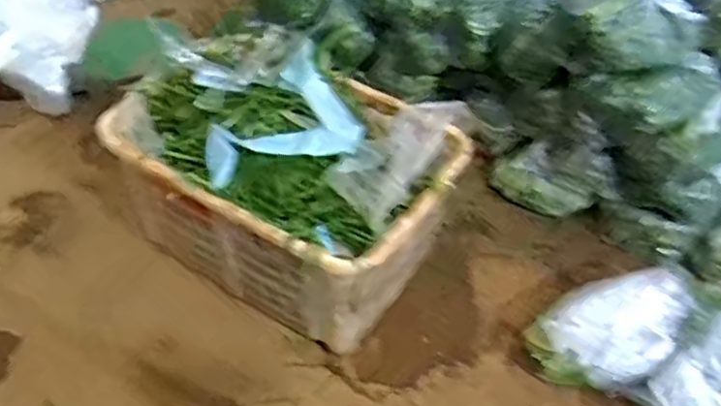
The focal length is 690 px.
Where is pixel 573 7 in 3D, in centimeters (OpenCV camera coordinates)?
(48.9, -45.0, 158.4)

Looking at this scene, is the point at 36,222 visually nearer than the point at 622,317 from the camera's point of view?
No

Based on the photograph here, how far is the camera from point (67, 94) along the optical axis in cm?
204.6

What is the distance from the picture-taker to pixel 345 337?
4.855 feet

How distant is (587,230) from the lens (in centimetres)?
188.0

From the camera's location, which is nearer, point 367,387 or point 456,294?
point 367,387

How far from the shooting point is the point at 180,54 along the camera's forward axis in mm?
1630

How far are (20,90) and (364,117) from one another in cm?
109.6

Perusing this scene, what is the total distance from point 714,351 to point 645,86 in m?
0.609

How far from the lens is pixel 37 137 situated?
81.17 inches

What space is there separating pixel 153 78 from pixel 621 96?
1.096 m

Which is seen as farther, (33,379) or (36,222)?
(36,222)

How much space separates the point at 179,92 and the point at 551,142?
99.3cm

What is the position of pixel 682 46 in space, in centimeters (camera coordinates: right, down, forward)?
(76.2, -37.1, 163.0)

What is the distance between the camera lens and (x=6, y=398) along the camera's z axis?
1.487 meters

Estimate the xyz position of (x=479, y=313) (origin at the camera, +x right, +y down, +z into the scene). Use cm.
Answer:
(28.9, 26.9, 168.7)

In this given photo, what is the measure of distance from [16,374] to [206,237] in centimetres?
50.7

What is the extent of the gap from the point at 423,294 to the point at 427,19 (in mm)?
765

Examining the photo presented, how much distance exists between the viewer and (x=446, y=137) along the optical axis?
1.521m

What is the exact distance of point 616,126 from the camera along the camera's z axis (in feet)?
5.455

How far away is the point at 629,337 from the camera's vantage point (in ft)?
4.983
